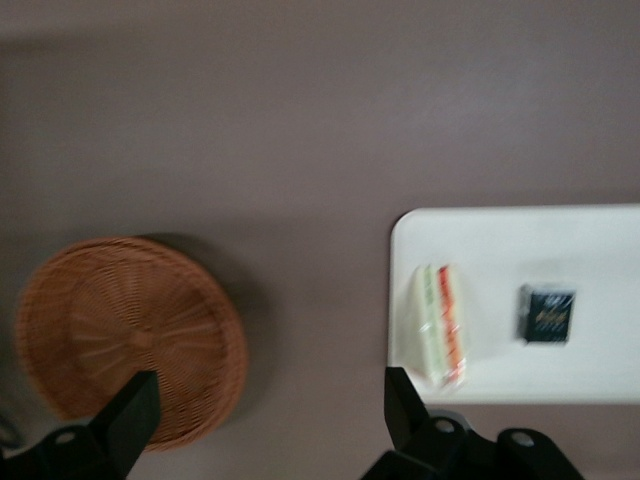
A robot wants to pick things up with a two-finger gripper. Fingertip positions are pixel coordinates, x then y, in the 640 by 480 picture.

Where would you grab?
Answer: [[509, 305], [576, 305]]

